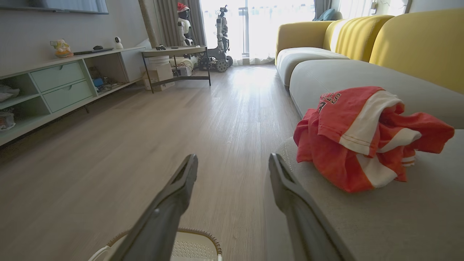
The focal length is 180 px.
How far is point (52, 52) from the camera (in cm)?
161.9
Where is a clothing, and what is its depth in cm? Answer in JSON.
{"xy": [358, 140], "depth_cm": 24.3}
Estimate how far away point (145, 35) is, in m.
2.996
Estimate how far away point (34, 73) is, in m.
1.212
